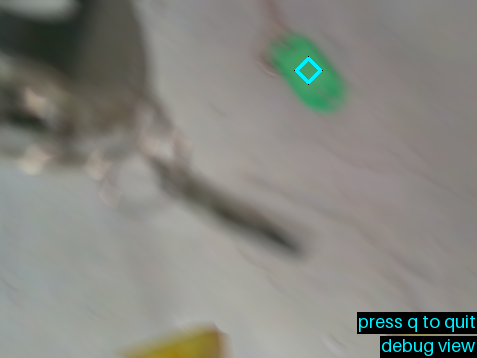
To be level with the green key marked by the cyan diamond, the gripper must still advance 18.4 centimeters.
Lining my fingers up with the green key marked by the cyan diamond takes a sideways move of 0.2 centimeters to the right.
